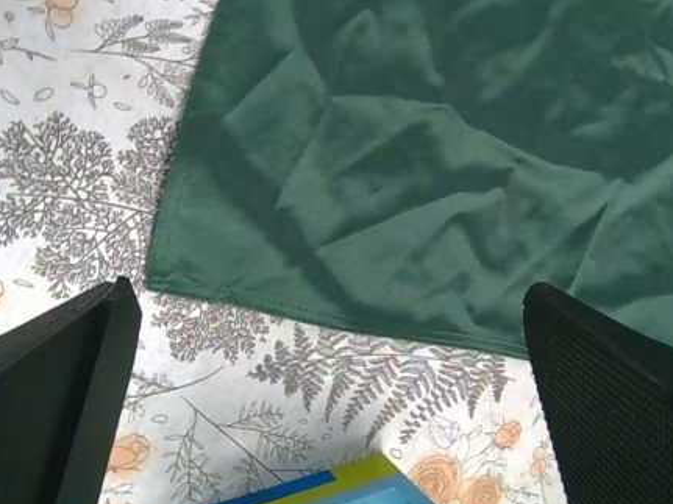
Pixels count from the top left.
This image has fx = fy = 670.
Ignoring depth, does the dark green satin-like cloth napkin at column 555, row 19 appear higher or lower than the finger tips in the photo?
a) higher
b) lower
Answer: a
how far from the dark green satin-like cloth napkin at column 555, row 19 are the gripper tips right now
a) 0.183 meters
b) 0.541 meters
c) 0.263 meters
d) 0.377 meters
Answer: c
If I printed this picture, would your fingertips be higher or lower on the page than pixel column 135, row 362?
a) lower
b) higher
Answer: b
